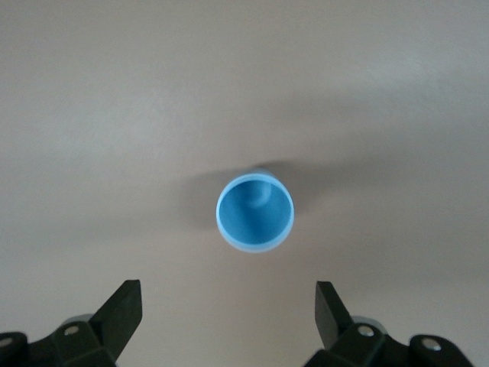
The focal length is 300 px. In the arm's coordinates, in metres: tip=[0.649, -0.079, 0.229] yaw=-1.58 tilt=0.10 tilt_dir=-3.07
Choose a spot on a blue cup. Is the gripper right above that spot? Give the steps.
Blue cup: at (255, 206)
Going straight down, the gripper lands at: (237, 203)
Gap right in the picture ≈ 0.023 m
Gap up in the picture ≈ -0.007 m
Picture right, in the arm's axes = (cos(yaw), sin(yaw)) = (cos(-1.58), sin(-1.58)) = (-0.009, -1.000)
Picture up, in the arm's axes = (-sin(yaw), cos(yaw)) = (1.000, -0.009)
Move = gap right × picture right + gap up × picture up = 0.023 × (-0.009, -1.000) + (-0.007) × (1.000, -0.009) = (-0.007, -0.023) m
New position = tip + move = (0.649, -0.079) + (-0.007, -0.023) = (0.642, -0.102) m
Distance to move = √((-0.007)² + (-0.023)²) = 0.024 m
Lined up (within 0.02 m)? 0.024 ≥ 0.02, so no
